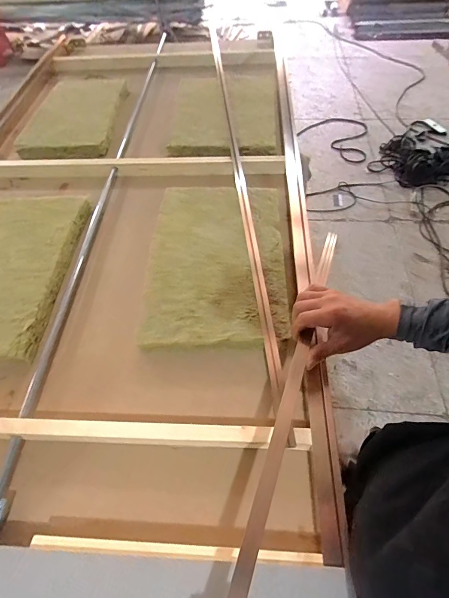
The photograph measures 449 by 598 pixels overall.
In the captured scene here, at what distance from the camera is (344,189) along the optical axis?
2.628 meters

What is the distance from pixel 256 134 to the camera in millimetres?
1032

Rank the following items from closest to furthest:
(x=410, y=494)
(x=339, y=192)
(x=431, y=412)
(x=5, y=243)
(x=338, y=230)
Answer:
(x=410, y=494)
(x=5, y=243)
(x=431, y=412)
(x=338, y=230)
(x=339, y=192)

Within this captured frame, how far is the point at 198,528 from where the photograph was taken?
20.03 inches

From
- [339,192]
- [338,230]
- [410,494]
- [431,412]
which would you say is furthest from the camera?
[339,192]

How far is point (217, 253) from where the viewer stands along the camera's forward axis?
748 millimetres

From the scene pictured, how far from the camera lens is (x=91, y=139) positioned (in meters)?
1.110

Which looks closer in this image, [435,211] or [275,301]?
[275,301]

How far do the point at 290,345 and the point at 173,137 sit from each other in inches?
32.26

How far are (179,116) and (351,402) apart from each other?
4.541 feet

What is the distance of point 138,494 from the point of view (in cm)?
54.2

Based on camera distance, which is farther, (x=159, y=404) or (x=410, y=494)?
(x=159, y=404)

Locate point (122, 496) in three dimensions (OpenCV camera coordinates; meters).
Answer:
(-0.165, 0.320, 0.542)

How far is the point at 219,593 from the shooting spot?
42.6 centimetres

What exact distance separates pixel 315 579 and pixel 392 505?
5.77 inches

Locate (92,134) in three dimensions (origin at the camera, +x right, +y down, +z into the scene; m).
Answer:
(-0.436, -0.546, 1.113)

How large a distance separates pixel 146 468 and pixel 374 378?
137.5 cm

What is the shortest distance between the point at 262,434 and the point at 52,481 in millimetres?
358

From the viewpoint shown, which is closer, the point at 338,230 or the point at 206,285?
the point at 206,285

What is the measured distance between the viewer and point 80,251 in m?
0.874

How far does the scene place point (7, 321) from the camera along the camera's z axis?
26.41 inches

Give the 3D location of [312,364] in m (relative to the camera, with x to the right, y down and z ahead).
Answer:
(0.130, 0.097, 0.494)

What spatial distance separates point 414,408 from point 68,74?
2.147 metres
